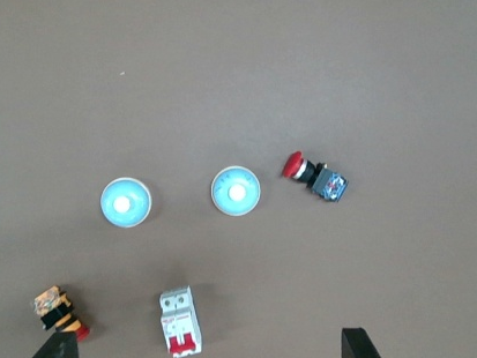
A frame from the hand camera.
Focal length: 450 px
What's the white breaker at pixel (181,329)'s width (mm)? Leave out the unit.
42
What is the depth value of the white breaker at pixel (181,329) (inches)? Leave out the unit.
20.8
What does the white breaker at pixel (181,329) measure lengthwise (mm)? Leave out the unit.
79
